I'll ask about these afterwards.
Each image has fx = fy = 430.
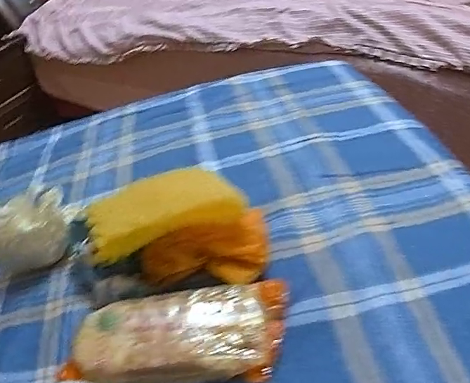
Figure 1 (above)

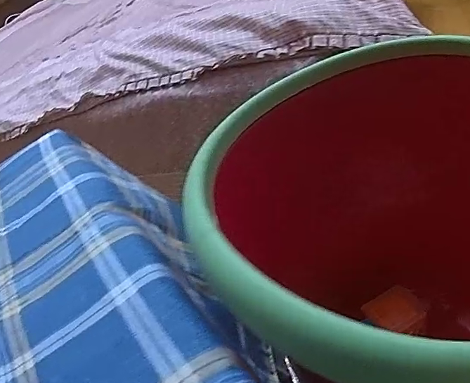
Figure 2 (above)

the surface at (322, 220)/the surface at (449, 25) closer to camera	the surface at (322, 220)
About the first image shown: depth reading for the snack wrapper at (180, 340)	17.2 centimetres
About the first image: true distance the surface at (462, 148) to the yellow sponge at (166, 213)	65.0 centimetres
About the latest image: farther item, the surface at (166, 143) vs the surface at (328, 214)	the surface at (166, 143)
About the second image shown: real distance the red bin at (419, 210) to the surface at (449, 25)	190.5 centimetres
